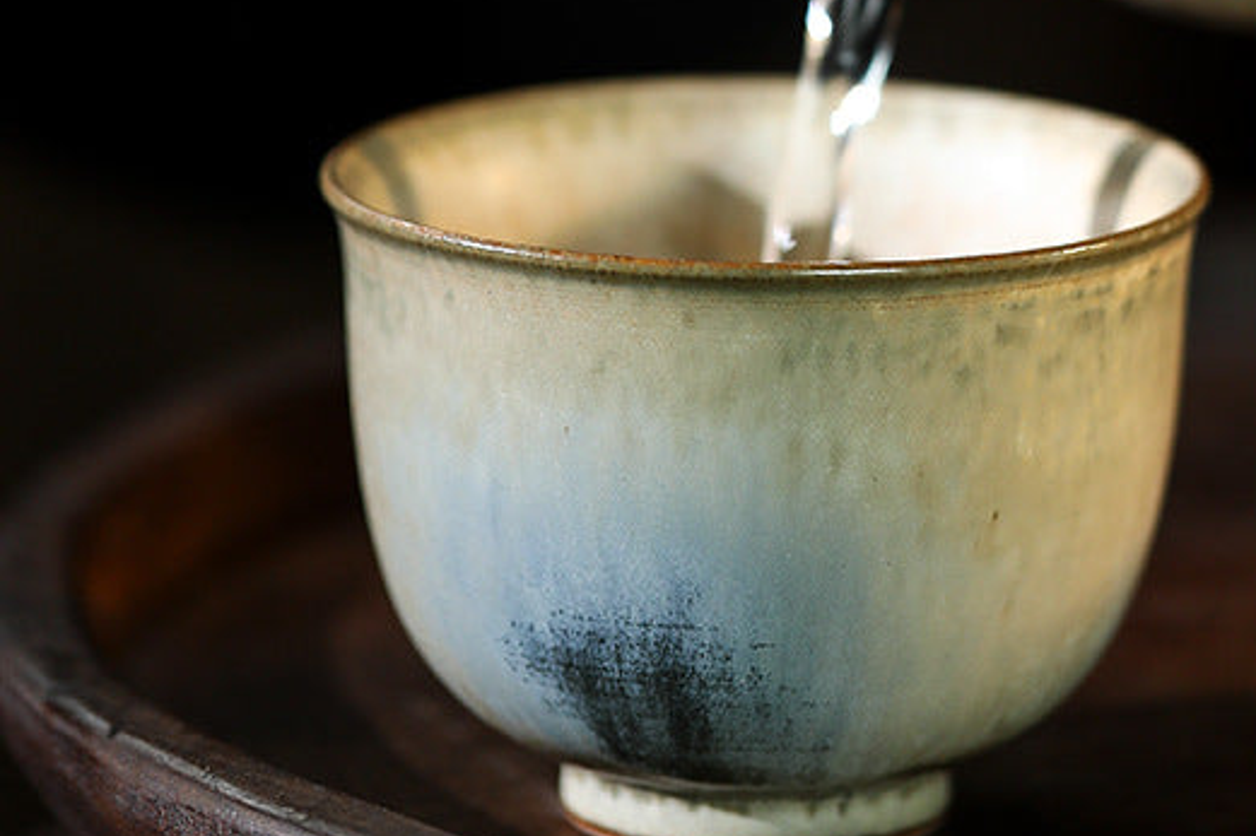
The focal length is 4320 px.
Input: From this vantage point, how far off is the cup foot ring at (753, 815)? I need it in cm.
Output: 34.6 centimeters.
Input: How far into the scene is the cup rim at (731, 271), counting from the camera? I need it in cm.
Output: 32.4 centimeters.
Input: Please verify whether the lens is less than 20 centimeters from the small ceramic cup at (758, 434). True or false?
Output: False.
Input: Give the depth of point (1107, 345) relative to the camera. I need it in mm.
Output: 342 millimeters.
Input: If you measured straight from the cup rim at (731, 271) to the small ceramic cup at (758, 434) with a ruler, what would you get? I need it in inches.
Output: 0.5 inches.
